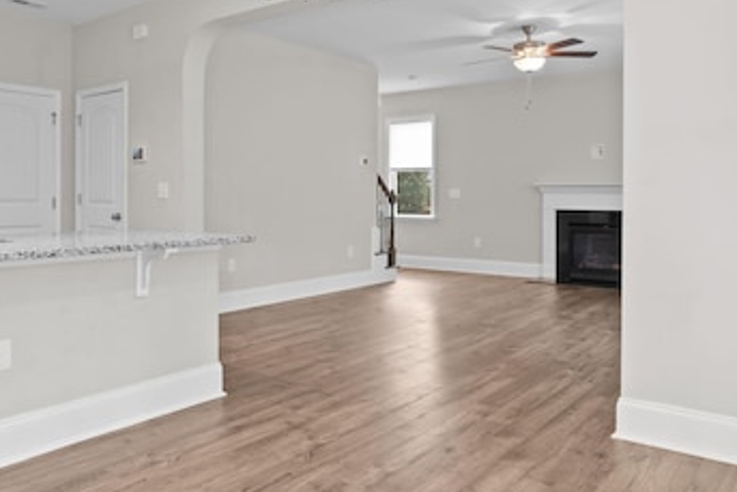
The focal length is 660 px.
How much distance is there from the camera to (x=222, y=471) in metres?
2.67

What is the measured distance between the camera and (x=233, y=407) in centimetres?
345

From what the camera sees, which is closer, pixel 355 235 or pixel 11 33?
pixel 11 33

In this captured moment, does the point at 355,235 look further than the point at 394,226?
No

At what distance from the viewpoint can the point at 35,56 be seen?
18.7 feet

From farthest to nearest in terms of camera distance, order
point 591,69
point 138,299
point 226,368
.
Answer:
point 591,69, point 226,368, point 138,299

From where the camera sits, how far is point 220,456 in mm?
2820

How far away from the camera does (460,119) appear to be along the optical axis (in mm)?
9498

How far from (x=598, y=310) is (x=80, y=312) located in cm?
504

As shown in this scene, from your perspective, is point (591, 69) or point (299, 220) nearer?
point (299, 220)

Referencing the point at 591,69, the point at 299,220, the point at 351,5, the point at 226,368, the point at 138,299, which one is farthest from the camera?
the point at 591,69

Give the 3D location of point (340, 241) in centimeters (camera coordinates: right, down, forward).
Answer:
(-34, -6, 758)

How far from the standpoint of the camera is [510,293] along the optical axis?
300 inches

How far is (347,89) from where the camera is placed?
24.9 feet

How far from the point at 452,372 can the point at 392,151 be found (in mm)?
6501

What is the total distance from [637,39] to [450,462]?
2050 millimetres

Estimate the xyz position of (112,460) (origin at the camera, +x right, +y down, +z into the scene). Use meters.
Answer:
(-1.08, 0.90, 2.75)

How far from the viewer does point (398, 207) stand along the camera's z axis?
10.3 metres

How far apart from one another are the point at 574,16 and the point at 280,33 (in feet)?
8.98

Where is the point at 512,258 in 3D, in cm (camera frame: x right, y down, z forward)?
(194, 16, 922)

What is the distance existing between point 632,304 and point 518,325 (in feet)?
8.70

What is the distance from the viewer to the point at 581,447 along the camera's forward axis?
302 cm

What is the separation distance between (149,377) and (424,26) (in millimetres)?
4308
